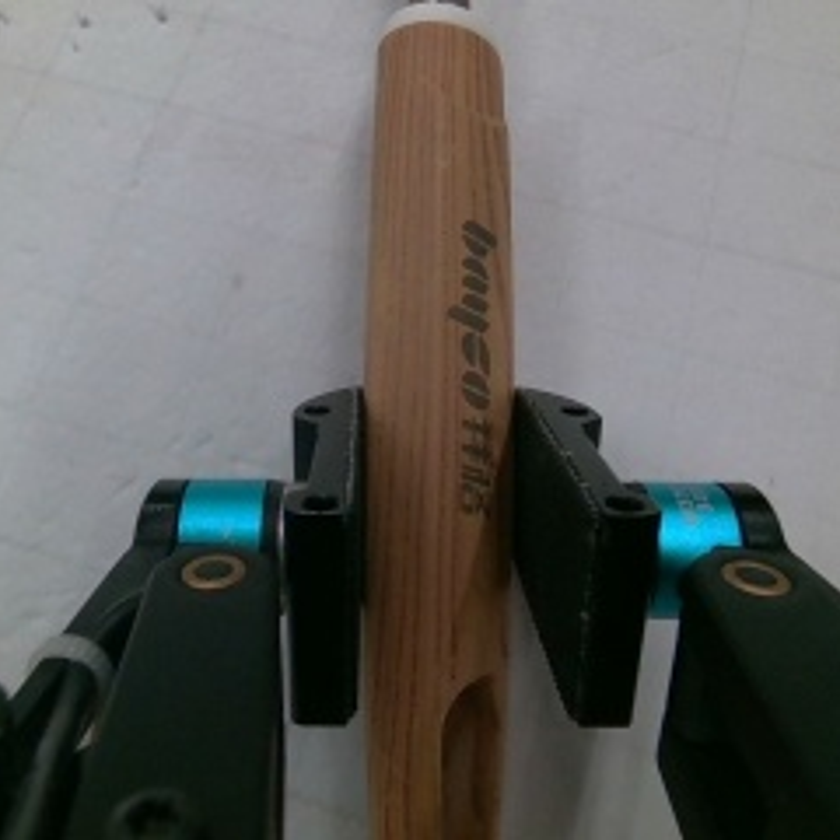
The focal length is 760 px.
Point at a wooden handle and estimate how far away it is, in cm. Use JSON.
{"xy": [439, 264], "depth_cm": 9.1}
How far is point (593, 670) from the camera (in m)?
0.071
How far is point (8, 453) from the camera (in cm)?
11.8
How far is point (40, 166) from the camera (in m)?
0.132
